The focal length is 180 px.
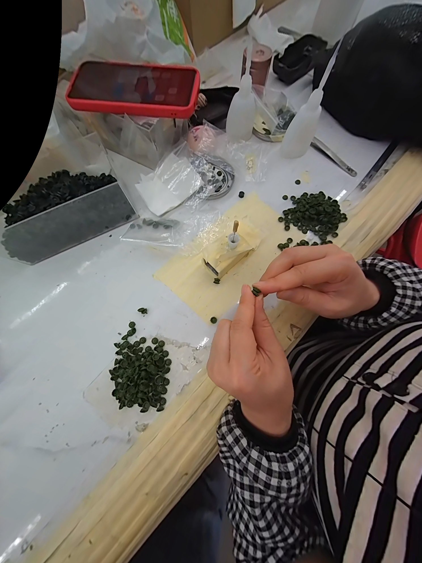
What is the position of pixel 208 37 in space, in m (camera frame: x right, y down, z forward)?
(-0.005, -0.494, 0.372)

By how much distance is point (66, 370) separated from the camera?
0.226 metres

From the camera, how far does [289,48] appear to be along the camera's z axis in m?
0.350

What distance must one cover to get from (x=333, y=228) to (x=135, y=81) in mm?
337

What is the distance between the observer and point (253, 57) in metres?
0.290

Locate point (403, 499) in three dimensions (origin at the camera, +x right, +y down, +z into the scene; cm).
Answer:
(12.1, 13.7, 11.5)

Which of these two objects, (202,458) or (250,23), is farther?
(250,23)

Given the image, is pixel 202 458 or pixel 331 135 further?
pixel 331 135

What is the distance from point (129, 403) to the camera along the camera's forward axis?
21.5 cm

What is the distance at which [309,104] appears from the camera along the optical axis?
250 millimetres

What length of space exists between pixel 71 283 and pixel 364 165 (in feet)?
1.593

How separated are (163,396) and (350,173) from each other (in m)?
0.430

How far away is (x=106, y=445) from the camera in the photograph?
0.207 metres

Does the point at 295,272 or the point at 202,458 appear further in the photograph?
the point at 202,458

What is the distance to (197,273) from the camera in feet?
0.846

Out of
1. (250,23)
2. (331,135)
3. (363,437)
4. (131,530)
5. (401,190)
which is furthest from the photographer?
(250,23)

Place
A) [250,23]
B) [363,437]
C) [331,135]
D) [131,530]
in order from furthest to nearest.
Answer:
[250,23] → [331,135] → [131,530] → [363,437]

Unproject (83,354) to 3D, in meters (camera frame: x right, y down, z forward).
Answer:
(-0.160, 0.091, 0.231)

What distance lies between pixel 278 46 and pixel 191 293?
0.543 m

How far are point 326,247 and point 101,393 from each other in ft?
0.982

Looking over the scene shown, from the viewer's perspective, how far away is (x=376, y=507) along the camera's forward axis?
126 millimetres

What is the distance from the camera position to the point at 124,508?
0.610ft

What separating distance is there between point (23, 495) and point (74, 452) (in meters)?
0.061
